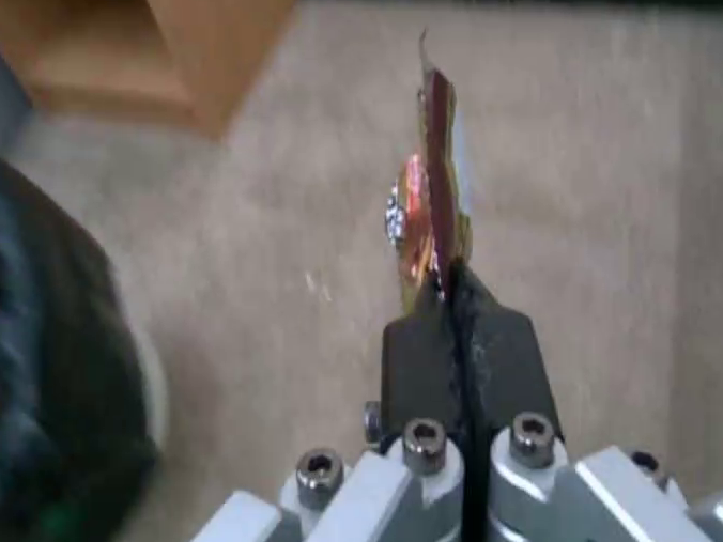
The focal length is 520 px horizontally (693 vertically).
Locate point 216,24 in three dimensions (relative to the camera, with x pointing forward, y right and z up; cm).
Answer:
(84.5, -22.6, 29.1)

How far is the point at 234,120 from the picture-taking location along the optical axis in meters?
0.889

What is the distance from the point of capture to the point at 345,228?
0.718 meters

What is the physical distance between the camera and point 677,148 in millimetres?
666

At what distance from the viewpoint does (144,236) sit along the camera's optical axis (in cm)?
79.8

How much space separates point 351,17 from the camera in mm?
963

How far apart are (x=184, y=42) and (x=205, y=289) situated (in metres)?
0.284

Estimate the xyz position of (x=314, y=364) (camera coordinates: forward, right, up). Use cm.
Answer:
(62.3, -5.4, -8.4)

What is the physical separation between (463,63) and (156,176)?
1.682 feet

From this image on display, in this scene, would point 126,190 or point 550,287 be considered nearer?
point 550,287

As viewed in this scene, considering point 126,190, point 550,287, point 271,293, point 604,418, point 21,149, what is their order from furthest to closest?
point 21,149 → point 126,190 → point 271,293 → point 550,287 → point 604,418

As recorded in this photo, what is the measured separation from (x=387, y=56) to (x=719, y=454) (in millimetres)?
654

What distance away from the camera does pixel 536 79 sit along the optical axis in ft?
2.576

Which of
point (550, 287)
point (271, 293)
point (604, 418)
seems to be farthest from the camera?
point (271, 293)

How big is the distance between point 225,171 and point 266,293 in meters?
0.215

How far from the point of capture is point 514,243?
0.646 metres

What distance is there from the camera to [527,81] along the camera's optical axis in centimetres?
78.7

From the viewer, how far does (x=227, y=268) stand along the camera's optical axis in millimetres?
727

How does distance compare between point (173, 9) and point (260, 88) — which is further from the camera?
point (260, 88)

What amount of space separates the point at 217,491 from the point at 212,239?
291 millimetres

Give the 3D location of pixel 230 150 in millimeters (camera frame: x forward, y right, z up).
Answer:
(850, -207, 144)

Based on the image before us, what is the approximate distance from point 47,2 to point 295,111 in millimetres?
506

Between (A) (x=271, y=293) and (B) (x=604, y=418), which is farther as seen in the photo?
(A) (x=271, y=293)
